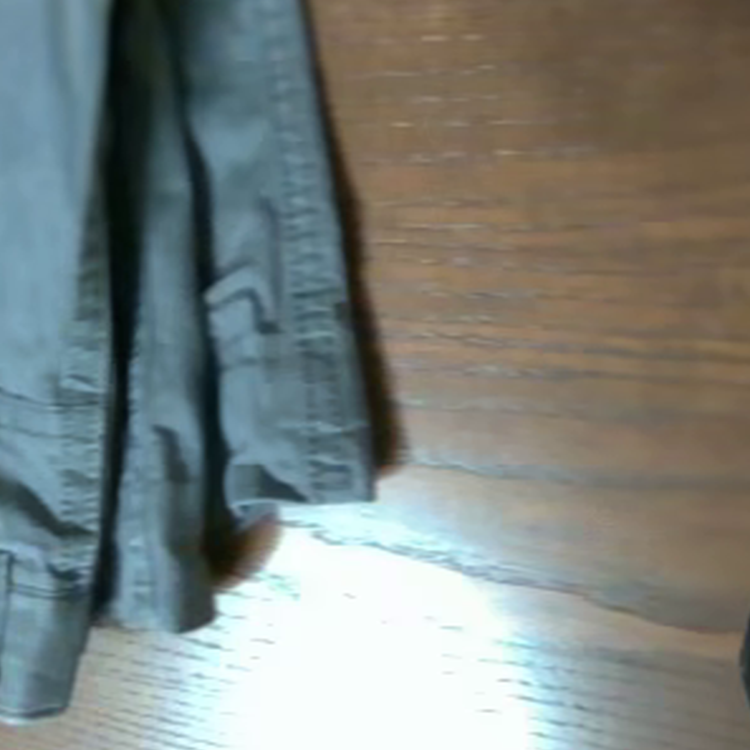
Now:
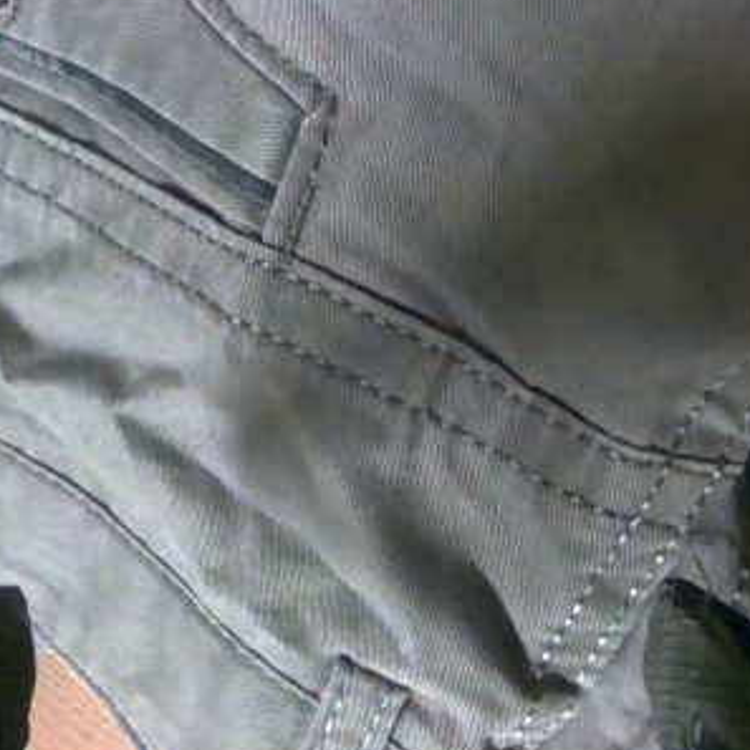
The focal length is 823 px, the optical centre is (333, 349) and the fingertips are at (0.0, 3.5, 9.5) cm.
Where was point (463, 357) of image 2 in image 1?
out of view
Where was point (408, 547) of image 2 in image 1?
out of view
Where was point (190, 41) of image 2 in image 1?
out of view
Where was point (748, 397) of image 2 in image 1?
[89, 373]
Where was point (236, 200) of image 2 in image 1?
out of view
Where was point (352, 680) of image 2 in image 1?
out of view
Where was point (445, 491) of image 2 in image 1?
out of view
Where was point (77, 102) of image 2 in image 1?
out of view
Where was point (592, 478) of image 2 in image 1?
[43, 424]
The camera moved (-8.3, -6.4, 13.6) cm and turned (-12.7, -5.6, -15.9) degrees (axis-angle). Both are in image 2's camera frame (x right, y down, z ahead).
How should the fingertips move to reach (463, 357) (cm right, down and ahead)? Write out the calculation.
In image 1: out of view, so can't triangulate
Estimated depth ≈ 9.6 cm
Right of the camera = (x - centre x) · depth / focal length = (463 - 333) · 9.6 / 823 = 1.5 cm
Down from the camera = (y - centre y) · depth / focal length = (357 - 349) · 9.6 / 823 = 0.1 cm
From the fingertips = (right, down, depth) - fingertips = (1.5, 0.1, 9.6) - (0.0, 3.5, 9.5) = (1.5, -3.4, 0.1) cm
Would closing now pinch that exact spot? no
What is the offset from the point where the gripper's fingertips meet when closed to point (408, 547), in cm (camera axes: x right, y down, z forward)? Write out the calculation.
In image 1: out of view, so can't triangulate
Estimated depth ≈ 10.3 cm
Right of the camera = (x - centre x) · depth / focal length = (408 - 333) · 10.3 / 823 = 0.9 cm
Down from the camera = (y - centre y) · depth / focal length = (547 - 349) · 10.3 / 823 = 2.5 cm
From the fingertips = (right, down, depth) - fingertips = (0.9, 2.5, 10.3) - (0.0, 3.5, 9.5) = (0.9, -1.0, 0.8) cm
Would closing now pinch that exact spot? maybe
